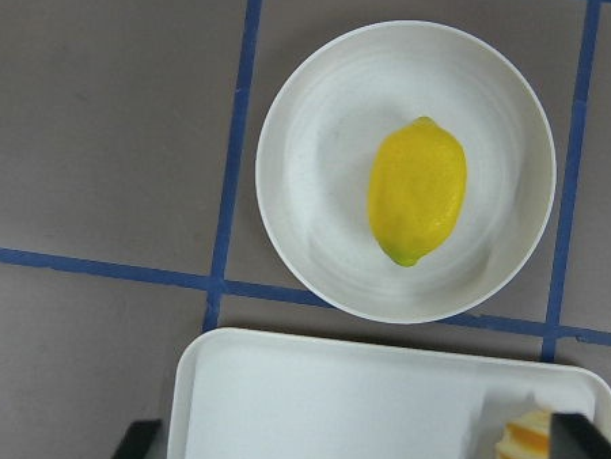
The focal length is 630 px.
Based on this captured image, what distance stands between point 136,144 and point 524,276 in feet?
0.94

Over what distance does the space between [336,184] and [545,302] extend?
17.0 cm

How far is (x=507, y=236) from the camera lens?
0.44 m

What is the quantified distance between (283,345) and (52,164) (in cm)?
20.2

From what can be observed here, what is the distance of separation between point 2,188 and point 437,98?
30.6 centimetres

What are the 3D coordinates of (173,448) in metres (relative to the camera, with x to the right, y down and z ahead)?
(-0.092, 0.152, 0.444)

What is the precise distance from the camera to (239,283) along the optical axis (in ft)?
1.45

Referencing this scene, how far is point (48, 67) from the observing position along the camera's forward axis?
42.9 cm

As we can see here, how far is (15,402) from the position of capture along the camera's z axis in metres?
0.44

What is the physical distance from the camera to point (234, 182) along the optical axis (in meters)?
0.44

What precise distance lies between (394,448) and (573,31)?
318 millimetres

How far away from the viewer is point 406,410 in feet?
1.47

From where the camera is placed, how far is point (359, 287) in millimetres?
436

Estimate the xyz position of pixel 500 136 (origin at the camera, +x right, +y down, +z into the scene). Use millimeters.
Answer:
(135, -64, 435)

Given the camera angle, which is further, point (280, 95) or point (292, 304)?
point (292, 304)

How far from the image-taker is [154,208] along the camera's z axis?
1.434 ft

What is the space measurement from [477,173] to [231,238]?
177mm

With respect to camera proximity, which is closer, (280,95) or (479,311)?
(280,95)

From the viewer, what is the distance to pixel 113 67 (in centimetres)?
43.0

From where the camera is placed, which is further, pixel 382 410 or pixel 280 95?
pixel 382 410

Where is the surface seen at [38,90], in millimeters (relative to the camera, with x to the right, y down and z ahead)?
(-183, -95, 430)
